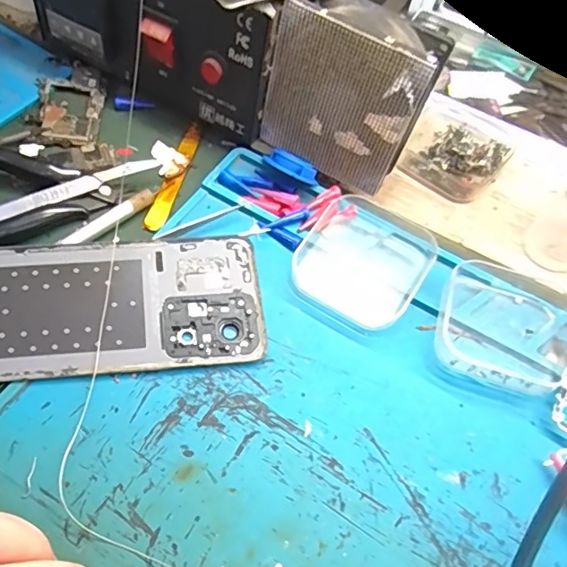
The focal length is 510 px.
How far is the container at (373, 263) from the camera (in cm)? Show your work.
Edge pixels: (308, 232), (414, 296)
Physical span ≈ 6.6 cm
Span in the image = √((414 - 308)² + (296 - 232)²) = 124 px
Distance from the camera = focal length × physical span / span in the image = 510 × 6.6 / 124 = 27.1 cm
